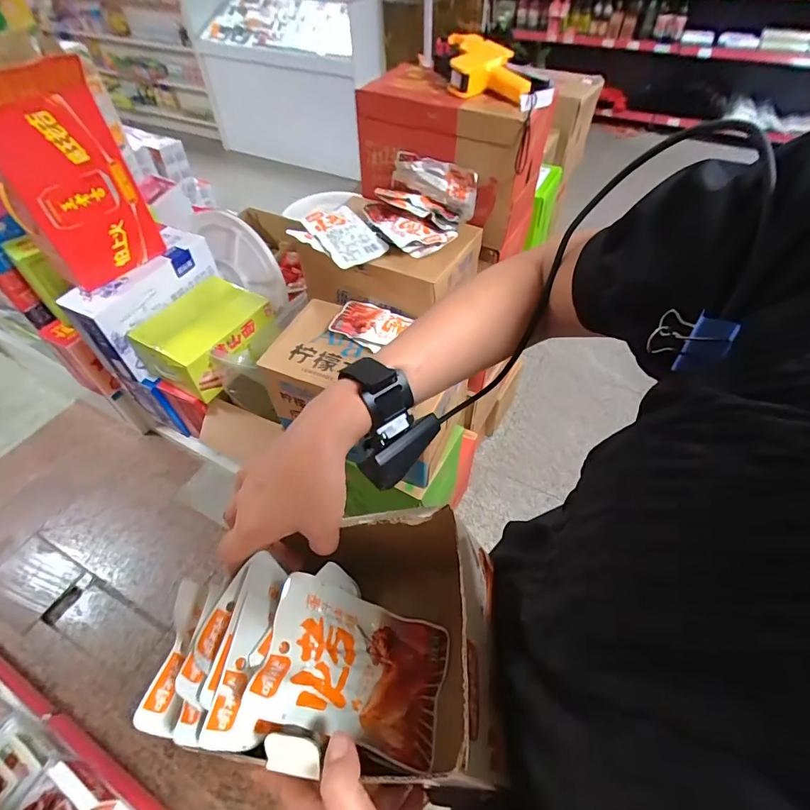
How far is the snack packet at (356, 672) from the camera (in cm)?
32.1
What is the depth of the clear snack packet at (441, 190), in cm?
76.0
